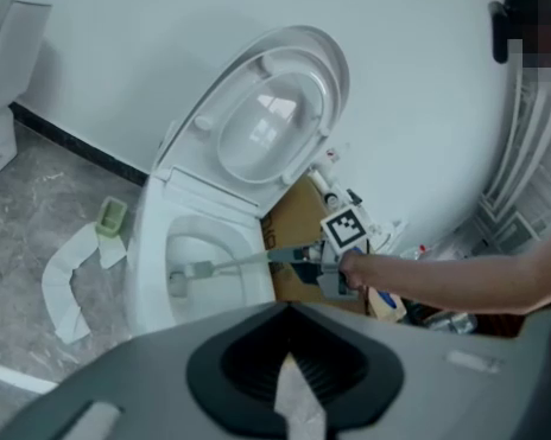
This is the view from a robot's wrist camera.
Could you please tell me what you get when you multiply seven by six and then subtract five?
Seven times six is 42, and subtracting five gives 37.
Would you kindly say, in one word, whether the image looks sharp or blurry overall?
Blurry
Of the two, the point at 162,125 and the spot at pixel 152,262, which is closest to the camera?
The spot at pixel 152,262 is closest.
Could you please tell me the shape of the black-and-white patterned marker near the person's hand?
Roughly square
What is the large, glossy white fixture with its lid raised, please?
A toilet
